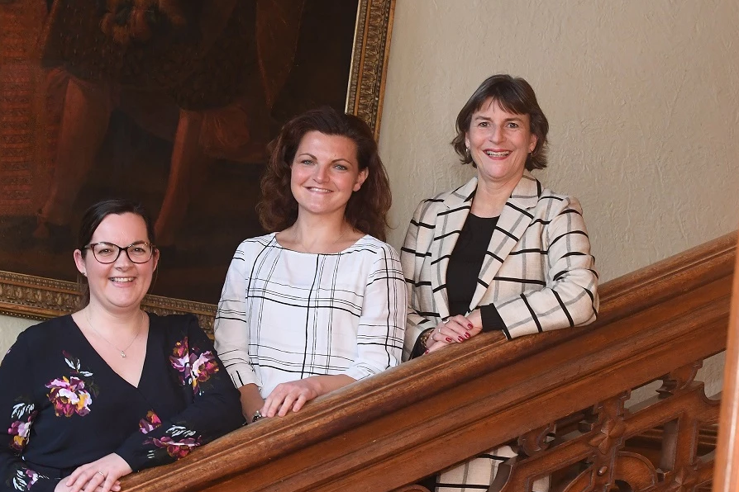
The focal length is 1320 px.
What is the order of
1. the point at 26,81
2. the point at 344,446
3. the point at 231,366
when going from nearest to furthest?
1. the point at 344,446
2. the point at 231,366
3. the point at 26,81

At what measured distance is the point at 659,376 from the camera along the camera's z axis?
11.3 ft

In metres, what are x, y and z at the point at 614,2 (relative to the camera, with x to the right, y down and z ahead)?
(0.97, -0.97, 5.22)

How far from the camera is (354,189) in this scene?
12.8ft

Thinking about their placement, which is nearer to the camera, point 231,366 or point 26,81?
point 231,366

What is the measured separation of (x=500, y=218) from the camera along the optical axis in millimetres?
3838

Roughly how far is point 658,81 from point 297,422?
9.37 feet

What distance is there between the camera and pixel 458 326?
3459 mm

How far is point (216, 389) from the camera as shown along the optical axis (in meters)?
3.32

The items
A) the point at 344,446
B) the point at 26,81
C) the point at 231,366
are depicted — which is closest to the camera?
the point at 344,446

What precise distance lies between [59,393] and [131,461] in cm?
42

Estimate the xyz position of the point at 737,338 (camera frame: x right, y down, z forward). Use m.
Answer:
(0.58, 0.15, 2.05)

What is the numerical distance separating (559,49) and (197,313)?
1.74 m

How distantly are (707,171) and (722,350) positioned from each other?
6.54 ft

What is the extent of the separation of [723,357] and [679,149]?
864mm

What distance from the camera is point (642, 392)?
17.5 feet

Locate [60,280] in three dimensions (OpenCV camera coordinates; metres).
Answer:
(-1.04, 0.12, 4.50)

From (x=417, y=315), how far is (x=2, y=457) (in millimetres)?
1269

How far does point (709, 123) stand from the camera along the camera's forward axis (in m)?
5.28

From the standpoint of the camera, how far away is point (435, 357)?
10.2 feet

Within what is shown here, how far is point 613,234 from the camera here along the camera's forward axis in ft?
17.0

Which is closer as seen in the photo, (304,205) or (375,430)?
(375,430)
